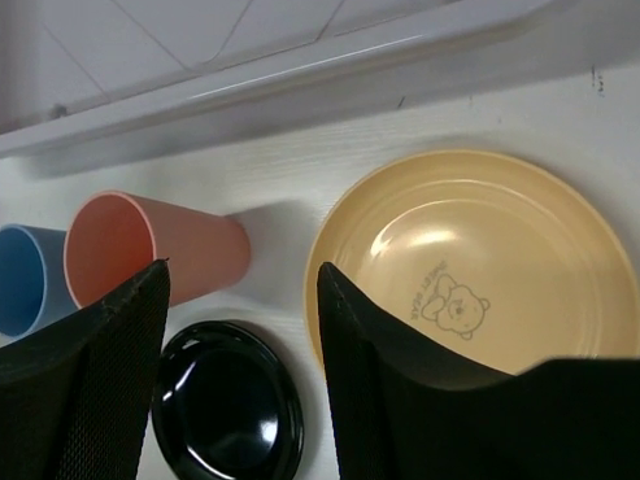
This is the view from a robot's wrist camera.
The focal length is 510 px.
Measured from the fingertips, the yellow plate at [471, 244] is 229 mm away.
Distance from the fingertips to the blue cup: 341 mm.
